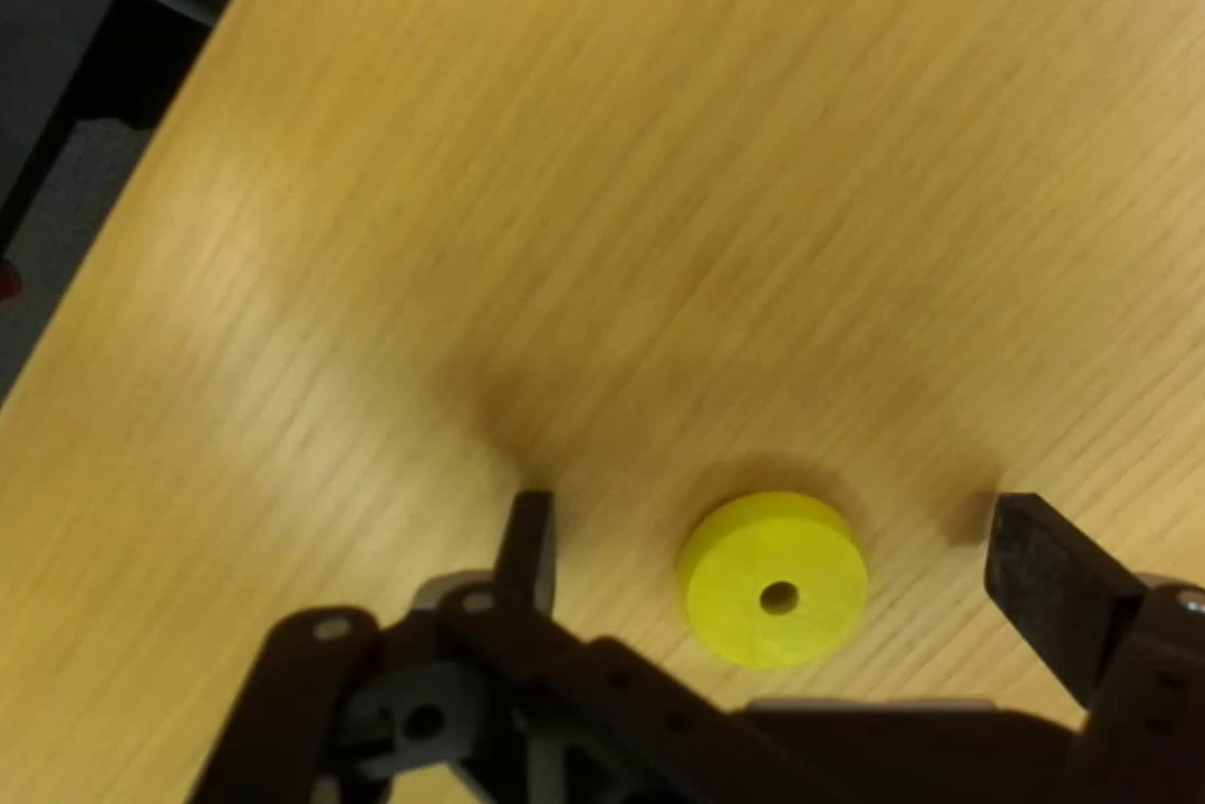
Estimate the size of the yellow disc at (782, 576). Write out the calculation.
True span ≈ 3.4 cm
Edges: (684, 601), (860, 558)
Apparent span = sqrt((860 - 684)^2 + (601 - 558)^2) = 181 px
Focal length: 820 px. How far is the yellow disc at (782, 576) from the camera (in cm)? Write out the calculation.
Distance = focal length * true span / apparent span = 820 * 3.4 / 181 = 15.4 cm
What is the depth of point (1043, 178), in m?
0.138
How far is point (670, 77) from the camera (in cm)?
12.9
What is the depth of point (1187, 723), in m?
0.085
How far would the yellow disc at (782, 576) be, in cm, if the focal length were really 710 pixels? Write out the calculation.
Distance = focal length * true span / apparent span = 710 * 3.4 / 181 = 13.3 cm
